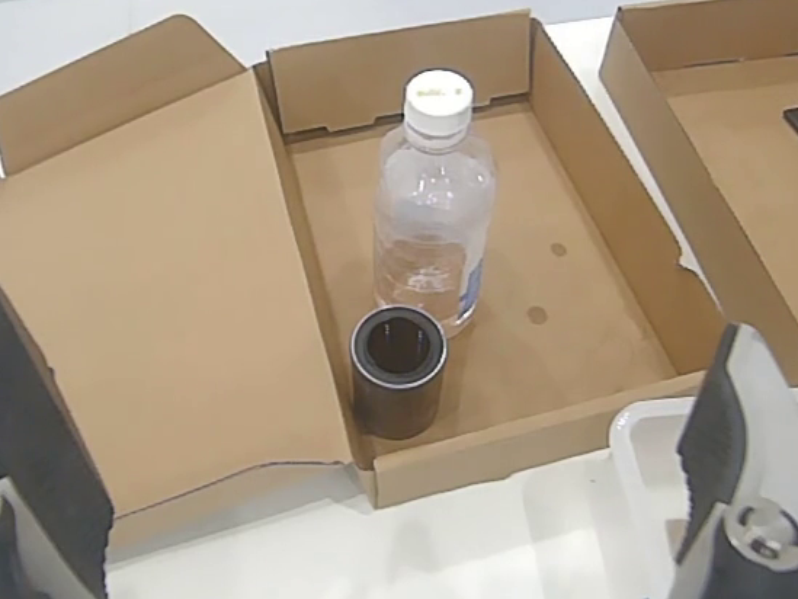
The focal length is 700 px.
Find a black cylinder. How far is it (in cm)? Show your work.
Position in the image: (400, 349)
Endpoints: (353, 373), (442, 373)
Apparent size = 442 - 353 = 89 px
True size ≈ 4.5 cm
Depth = focal length · true size / apparent size = 700 · 4.5 / 89 = 35.4 cm
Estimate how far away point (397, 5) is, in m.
2.02
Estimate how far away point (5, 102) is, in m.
0.49
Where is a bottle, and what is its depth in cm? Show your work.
Position in the image: (432, 211)
Endpoints: (377, 191), (492, 209)
Apparent size = √((492 - 377)² + (209 - 191)²) = 116 px
True size ≈ 5.8 cm
Depth = focal length · true size / apparent size = 700 · 5.8 / 116 = 35.0 cm
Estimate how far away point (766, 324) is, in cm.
40.1
